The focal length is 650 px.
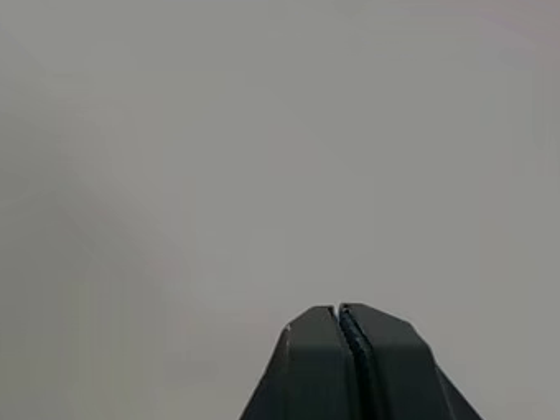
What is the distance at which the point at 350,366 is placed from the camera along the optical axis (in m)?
0.074

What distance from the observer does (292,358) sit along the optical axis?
0.074 m

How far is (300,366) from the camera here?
7.2 centimetres

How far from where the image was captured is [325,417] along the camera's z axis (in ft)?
0.215

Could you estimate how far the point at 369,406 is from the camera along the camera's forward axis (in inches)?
2.67
